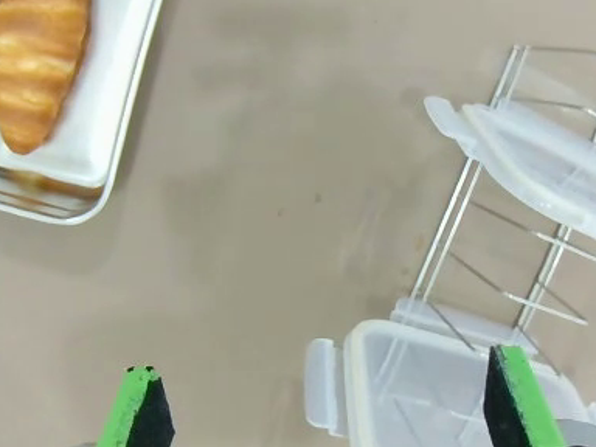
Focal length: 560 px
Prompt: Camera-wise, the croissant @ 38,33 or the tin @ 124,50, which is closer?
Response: The croissant is closest.

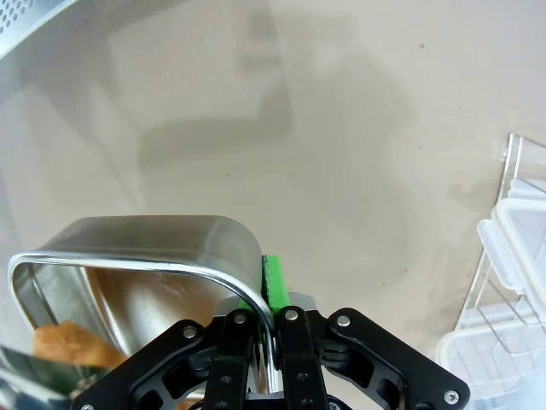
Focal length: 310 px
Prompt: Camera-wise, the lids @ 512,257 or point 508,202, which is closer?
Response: The lids @ 512,257 is closest.

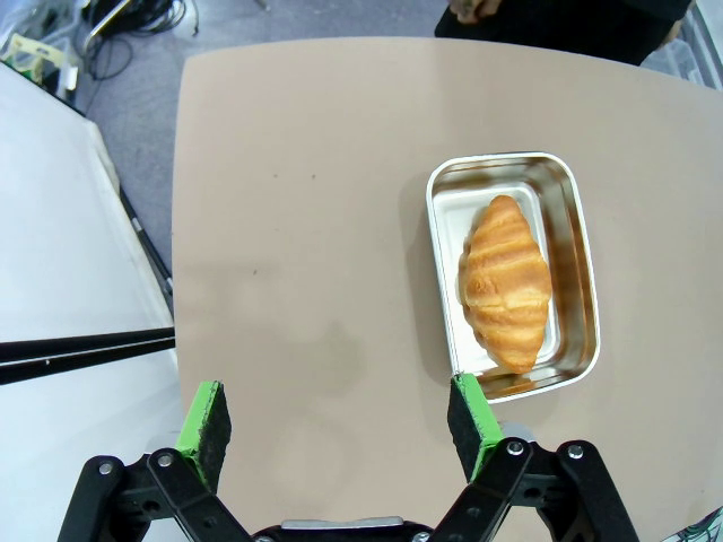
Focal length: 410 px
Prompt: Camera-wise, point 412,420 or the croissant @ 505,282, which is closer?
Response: The croissant @ 505,282 is closest.

